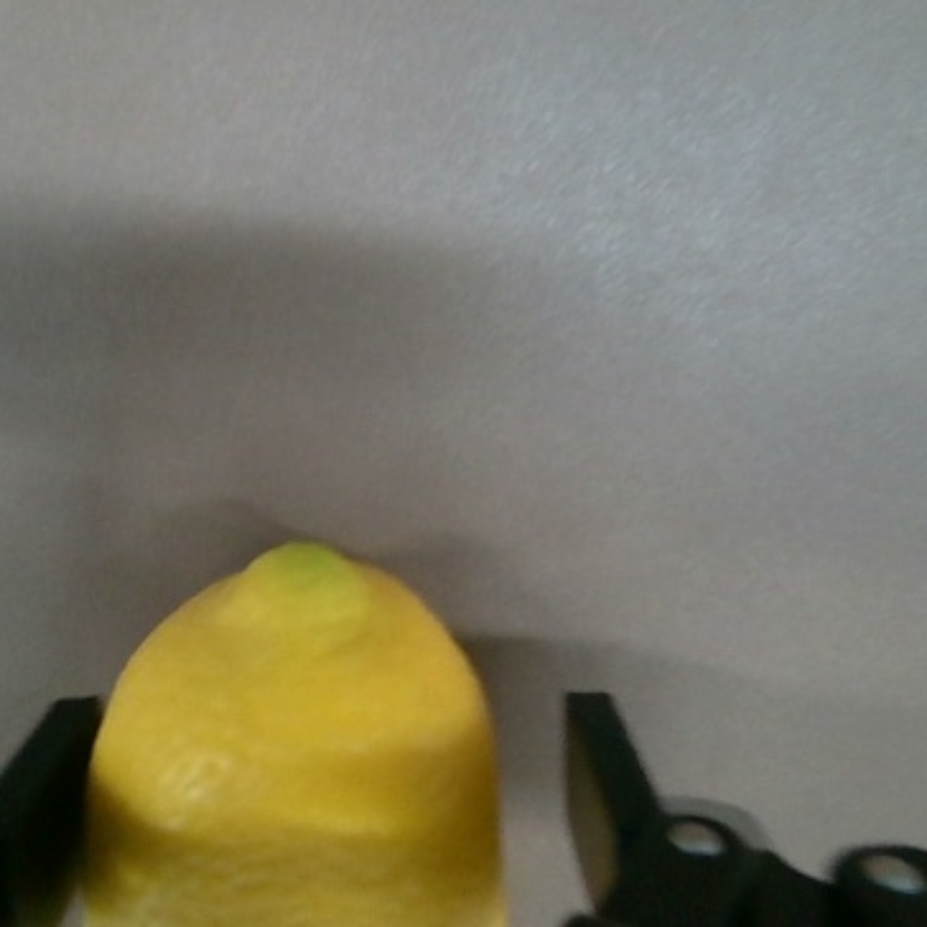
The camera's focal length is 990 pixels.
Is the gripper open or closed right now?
Open
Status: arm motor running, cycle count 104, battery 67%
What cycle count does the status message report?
104
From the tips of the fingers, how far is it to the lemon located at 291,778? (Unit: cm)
4.1 cm
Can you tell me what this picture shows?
A yellow lemon with a greenish tip sits between the black jaws of a gripper, in front of a plain grey surface.
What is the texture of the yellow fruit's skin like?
Slightly bumpy and dimpled
